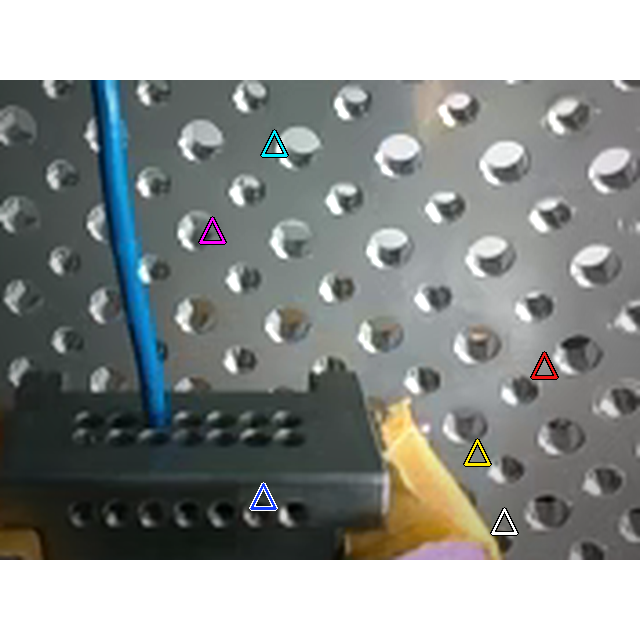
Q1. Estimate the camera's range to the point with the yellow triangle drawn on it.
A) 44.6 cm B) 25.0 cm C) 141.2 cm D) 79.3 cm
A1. B)

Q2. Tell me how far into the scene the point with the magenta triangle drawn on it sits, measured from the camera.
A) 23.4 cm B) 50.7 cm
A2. A)

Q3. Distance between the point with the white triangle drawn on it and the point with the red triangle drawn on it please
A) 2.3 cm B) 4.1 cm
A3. B)

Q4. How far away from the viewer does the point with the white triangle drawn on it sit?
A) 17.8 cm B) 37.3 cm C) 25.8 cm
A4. C)

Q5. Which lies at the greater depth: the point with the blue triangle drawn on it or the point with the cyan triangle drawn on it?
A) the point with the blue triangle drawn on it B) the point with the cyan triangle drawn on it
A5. B)

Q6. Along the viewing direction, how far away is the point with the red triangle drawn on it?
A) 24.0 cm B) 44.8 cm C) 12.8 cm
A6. A)

